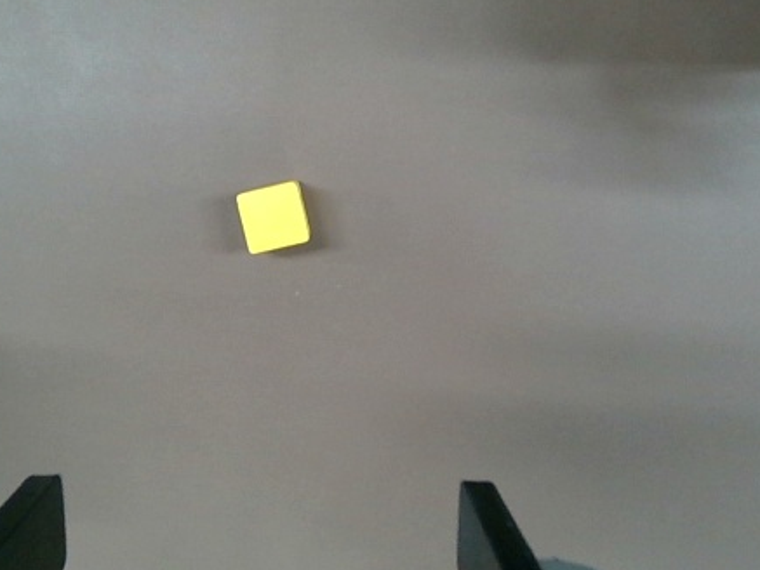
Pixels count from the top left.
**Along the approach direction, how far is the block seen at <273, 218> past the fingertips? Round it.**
Around 38 centimeters.

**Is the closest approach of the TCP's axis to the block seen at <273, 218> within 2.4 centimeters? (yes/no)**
No.

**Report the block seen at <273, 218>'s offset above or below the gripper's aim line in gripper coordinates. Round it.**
4 centimeters up.

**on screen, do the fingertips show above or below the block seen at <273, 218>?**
Below.

